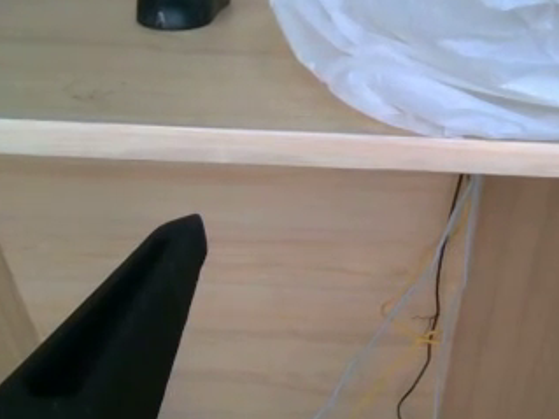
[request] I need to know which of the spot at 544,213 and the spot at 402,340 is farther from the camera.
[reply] spot at 402,340
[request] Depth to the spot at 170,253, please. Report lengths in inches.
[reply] 4.7
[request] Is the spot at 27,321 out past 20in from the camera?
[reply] Yes
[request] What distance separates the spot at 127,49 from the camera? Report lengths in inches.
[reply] 14.6
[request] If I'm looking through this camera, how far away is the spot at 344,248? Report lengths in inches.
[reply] 32.3
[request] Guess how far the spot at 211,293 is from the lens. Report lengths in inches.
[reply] 35.8
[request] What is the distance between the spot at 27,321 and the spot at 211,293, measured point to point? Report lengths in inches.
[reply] 11.5
